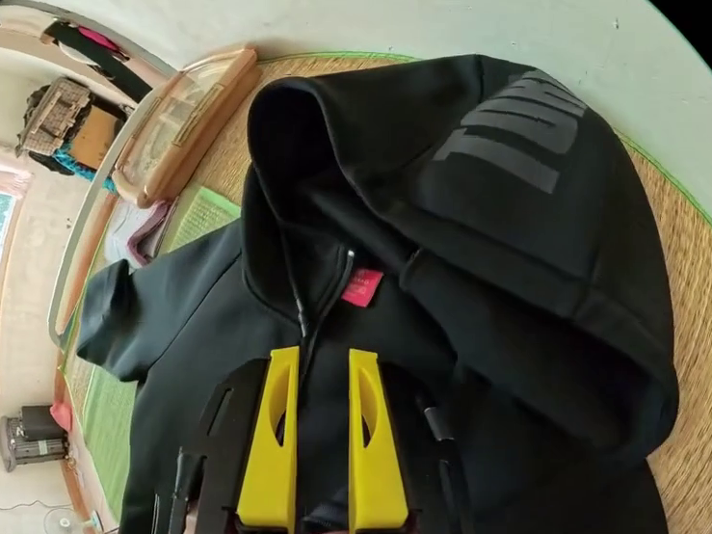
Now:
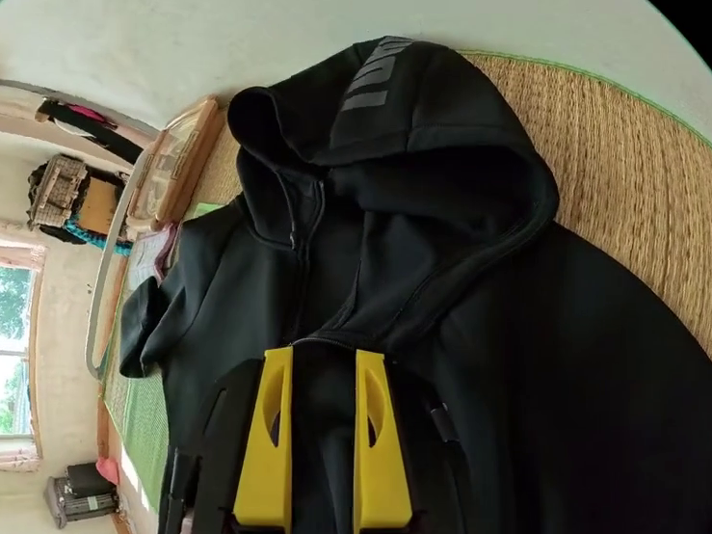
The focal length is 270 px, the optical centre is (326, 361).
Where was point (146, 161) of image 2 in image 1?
[152, 105]
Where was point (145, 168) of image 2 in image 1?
[147, 113]
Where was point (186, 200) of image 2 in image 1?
[187, 173]
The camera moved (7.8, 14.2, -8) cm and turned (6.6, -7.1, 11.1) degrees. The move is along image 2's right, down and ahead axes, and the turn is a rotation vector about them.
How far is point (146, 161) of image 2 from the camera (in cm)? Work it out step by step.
Same point in image 1: (152, 105)
Lens distortion: too large to triangulate
Estimated depth ~ 65.8 cm
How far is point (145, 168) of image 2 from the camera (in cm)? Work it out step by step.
Same point in image 1: (147, 113)
Lens distortion: too large to triangulate
Estimated depth ~ 65.6 cm
